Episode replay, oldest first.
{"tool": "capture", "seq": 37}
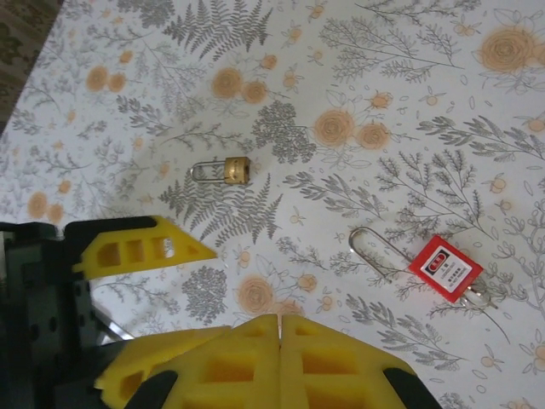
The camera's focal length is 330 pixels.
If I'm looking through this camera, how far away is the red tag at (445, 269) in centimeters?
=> 27.7
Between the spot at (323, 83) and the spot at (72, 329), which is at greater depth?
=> spot at (323, 83)
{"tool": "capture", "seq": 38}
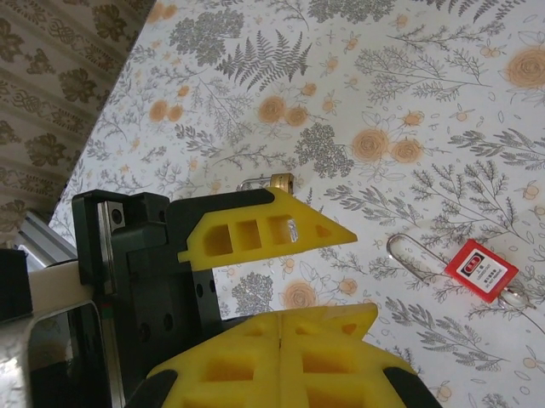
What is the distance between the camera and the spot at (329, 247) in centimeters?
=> 37.7
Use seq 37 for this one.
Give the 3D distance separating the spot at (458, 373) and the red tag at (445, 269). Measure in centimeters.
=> 9.0
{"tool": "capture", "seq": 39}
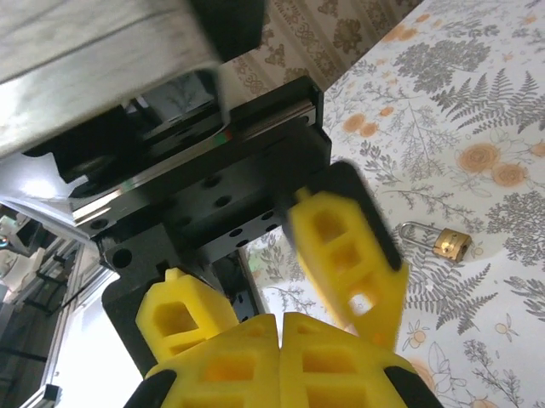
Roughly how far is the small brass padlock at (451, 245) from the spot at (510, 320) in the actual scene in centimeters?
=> 7.9
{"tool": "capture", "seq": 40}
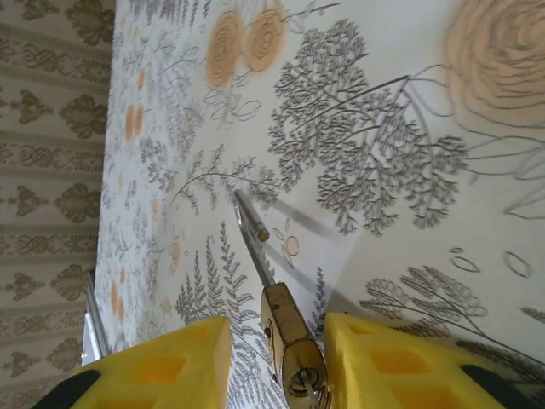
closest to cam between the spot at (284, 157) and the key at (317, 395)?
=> key at (317, 395)
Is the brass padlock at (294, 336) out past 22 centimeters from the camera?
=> No.
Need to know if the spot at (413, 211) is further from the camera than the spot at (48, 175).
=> No.
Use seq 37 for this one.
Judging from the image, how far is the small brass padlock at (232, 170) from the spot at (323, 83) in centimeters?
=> 13.8
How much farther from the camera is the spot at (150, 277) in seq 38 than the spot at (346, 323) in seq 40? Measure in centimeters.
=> 4.0
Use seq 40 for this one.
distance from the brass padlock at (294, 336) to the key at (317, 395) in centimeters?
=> 1.7
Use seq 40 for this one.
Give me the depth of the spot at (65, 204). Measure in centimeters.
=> 53.6
